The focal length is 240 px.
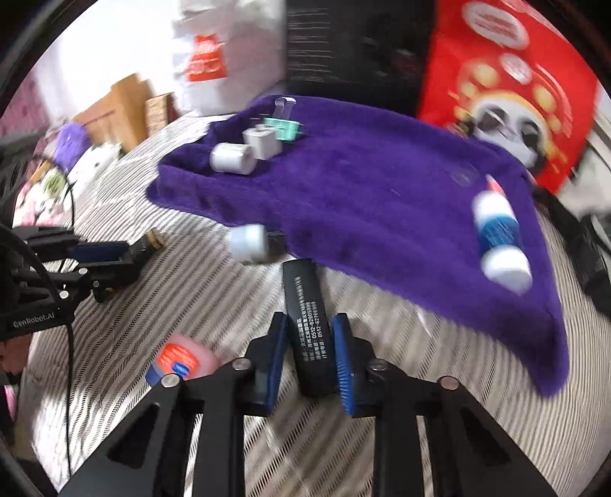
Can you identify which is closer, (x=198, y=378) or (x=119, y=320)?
(x=198, y=378)

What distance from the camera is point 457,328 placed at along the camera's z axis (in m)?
0.121

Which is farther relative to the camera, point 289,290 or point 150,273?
point 150,273

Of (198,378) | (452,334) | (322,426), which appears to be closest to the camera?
(198,378)

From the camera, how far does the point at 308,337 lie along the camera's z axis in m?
0.113

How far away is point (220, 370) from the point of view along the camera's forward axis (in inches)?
2.88

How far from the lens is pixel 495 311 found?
98mm

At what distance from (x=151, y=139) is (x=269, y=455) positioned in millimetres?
475

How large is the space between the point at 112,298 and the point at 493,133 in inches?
16.61

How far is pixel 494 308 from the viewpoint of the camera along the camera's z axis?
0.319 ft

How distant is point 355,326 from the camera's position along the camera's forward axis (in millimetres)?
126

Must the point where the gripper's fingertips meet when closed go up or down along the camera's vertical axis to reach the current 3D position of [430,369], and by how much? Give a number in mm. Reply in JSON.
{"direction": "down", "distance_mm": 25}

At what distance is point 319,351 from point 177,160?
0.201m

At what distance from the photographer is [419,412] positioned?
6.3cm

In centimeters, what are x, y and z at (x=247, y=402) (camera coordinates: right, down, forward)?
(-2.0, 4.7, 6.5)

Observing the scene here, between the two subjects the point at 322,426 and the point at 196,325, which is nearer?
the point at 322,426

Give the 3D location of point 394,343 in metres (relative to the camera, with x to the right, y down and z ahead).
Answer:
(0.047, 0.047, 0.119)

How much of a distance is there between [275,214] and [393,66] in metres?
0.264

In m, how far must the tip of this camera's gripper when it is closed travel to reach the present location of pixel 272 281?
0.037

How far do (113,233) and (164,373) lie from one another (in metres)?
0.177

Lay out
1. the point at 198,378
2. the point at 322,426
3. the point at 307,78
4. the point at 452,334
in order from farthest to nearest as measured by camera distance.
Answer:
the point at 307,78, the point at 452,334, the point at 322,426, the point at 198,378

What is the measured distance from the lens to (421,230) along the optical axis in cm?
16.1

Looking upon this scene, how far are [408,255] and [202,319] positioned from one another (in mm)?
123

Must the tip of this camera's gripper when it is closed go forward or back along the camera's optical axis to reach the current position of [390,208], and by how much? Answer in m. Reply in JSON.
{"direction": "forward", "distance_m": 0.045}

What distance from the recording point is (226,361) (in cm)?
11.5

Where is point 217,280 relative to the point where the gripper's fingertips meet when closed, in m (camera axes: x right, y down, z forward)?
(-0.062, -0.023, 0.017)

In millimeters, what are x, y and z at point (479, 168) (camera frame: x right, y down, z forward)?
(194, -104, 202)
